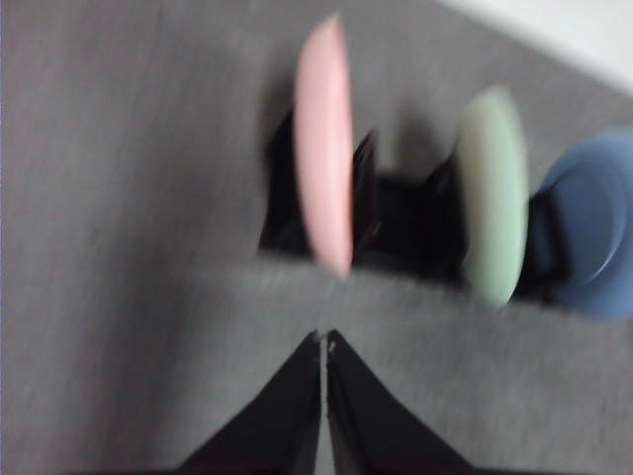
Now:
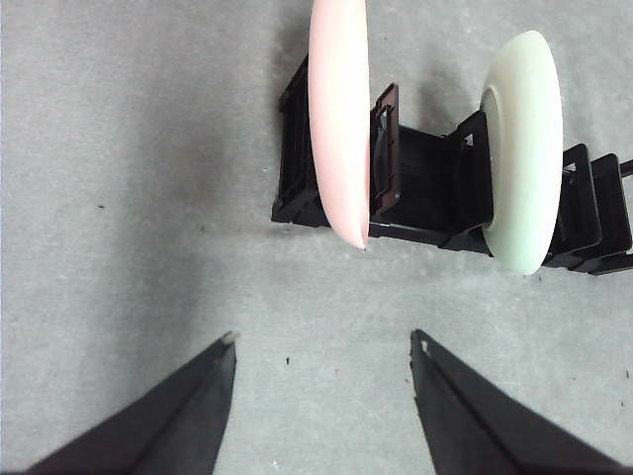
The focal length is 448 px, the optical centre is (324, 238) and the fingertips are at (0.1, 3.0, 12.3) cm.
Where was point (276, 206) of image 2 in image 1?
[263, 236]
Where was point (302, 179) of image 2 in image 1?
[288, 212]
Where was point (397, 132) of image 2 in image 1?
[377, 172]
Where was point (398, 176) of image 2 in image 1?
[378, 210]
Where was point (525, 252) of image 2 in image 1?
[497, 282]
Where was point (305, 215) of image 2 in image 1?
[291, 244]
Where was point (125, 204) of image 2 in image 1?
[118, 233]
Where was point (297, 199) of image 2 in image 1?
[283, 230]
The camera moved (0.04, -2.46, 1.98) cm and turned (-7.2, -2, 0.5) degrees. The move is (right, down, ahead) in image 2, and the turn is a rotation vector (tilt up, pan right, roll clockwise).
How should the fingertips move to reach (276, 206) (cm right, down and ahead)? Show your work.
Same point in image 1: (263, 236)
Lens distortion: small
Without the rotation = (263, 236) rotated by (7.2, 2, -0.5) degrees = (278, 180)
Disparity in y = 180 - 206 = -26 px
Pixels from centre = 180 - 238 = -58 px
Depth = (focal length × move down - pixels from centre × move ahead) / disparity = (448 × (-2.46) - (-58) × 1.98) / (-26) = (-1102.08 - (-114.84)) / (-26) = -987.24 / (-26) = 38.0 cm
Right of the camera = (x - centre x) × depth / focal length = (276 - 324) × 38.0 / 448 = -4.1 cm
Down from the camera = (y - centre y) × depth / focal length = (206 - 238) × 38.0 / 448 = -2.7 cm
Offset = (right, down, depth) - fingertips = (-4.1, -2.7, 38.0) - (0.1, 3.0, 12.3) = (-4.2, -5.7, 25.7) cm
Would closing now pinch that exact spot? no
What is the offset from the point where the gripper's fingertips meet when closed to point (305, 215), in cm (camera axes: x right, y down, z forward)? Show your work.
Same point in image 1: (291, 244)
Lens distortion: small
Without the rotation = (291, 244) rotated by (7.2, 2, -0.5) degrees = (306, 188)
Disparity in y = 188 - 215 = -27 px
Pixels from centre = 188 - 238 = -50 px
Depth = (focal length × move down - pixels from centre × move ahead) / disparity = (448 × (-2.46) - (-50) × 1.98) / (-27) = (-1102.08 - (-99)) / (-27) = -1003.08 / (-27) = 37.2 cm
Right of the camera = (x - centre x) × depth / focal length = (305 - 324) × 37.2 / 448 = -1.6 cm
Down from the camera = (y - centre y) × depth / focal length = (215 - 238) × 37.2 / 448 = -1.9 cm
Offset = (right, down, depth) - fingertips = (-1.6, -1.9, 37.2) - (0.1, 3.0, 12.3) = (-1.7, -4.9, 24.9) cm
Would closing now pinch that exact spot? no
